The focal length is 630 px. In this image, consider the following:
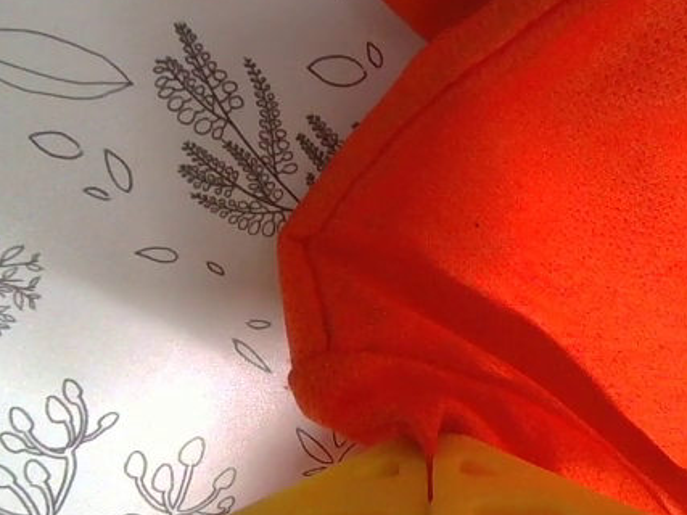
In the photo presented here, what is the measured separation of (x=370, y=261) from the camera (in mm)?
102

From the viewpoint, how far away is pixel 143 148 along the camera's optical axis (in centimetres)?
9.7

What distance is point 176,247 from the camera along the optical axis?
0.339ft

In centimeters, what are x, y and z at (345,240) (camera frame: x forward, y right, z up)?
(10.2, 0.0, 0.3)

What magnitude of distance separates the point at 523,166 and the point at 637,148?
0.068 feet

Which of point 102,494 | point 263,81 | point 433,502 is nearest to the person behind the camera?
point 433,502

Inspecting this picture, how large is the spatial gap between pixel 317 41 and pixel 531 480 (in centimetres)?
6.9

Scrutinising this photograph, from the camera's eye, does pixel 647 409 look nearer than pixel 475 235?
No

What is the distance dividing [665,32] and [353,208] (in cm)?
5.7

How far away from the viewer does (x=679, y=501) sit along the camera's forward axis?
0.438 ft

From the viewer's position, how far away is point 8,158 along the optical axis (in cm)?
9.4

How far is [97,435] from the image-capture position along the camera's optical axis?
0.369 ft

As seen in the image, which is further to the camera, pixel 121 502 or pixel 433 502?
pixel 121 502

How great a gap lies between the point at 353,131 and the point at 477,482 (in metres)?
0.056

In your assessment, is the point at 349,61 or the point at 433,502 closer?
the point at 433,502

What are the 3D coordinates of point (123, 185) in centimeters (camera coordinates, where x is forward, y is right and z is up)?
(9.9, -3.3, 1.1)

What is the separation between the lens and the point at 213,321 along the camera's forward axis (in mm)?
109

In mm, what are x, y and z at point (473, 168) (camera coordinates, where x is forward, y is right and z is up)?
(97, 21, 14)

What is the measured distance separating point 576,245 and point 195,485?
0.268ft

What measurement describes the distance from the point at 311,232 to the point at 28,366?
0.050 meters

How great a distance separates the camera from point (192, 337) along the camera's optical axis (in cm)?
10.9

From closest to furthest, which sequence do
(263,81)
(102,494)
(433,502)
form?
(433,502)
(263,81)
(102,494)

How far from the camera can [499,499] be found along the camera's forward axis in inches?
2.80
